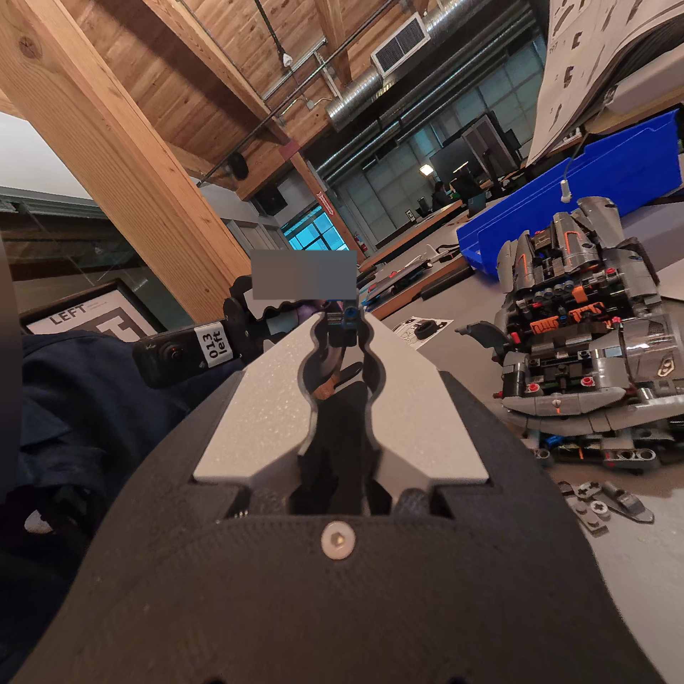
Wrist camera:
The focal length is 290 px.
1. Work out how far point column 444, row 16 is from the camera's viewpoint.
about 357.3 cm
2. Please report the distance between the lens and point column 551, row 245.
about 29.2 cm
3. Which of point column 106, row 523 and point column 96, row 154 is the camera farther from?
point column 96, row 154
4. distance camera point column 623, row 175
about 42.9 cm
